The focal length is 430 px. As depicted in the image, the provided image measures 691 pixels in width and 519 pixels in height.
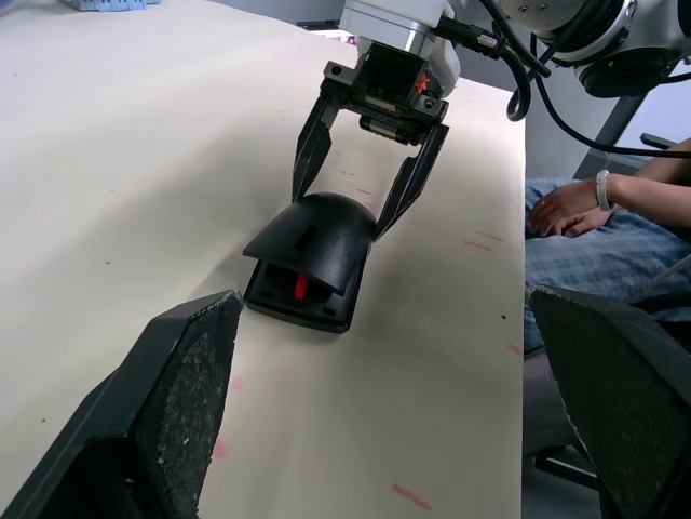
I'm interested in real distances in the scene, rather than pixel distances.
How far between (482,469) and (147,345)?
0.161 metres

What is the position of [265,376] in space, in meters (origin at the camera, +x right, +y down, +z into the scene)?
(-0.039, 0.053, 0.195)

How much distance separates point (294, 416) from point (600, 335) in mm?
137

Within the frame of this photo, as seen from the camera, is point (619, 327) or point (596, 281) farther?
point (596, 281)

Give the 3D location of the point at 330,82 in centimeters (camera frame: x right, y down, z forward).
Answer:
(-1.1, -10.8, 25.5)

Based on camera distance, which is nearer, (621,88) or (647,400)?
(647,400)

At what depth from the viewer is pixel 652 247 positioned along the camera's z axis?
2.737 ft

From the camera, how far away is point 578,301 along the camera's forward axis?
0.085 metres

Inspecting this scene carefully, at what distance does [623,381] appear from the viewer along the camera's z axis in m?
0.070

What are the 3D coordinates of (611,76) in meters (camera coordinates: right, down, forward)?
(0.201, -0.142, 0.322)

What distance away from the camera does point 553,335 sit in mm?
93

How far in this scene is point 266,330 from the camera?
0.217 m

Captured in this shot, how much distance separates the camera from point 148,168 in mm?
313

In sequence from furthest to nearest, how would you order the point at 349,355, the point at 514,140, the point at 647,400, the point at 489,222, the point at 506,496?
the point at 514,140 > the point at 489,222 > the point at 349,355 > the point at 506,496 > the point at 647,400

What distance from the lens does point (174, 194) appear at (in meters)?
0.293

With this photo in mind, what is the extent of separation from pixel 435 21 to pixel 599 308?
161mm

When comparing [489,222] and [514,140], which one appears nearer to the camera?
[489,222]

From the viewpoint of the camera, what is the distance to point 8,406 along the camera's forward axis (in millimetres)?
163

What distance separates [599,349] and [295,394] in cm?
14.1

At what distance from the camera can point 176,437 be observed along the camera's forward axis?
0.066 metres

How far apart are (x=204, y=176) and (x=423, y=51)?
187mm

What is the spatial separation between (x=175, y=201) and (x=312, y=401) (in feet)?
0.573

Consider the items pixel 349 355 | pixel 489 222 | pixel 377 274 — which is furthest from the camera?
pixel 489 222
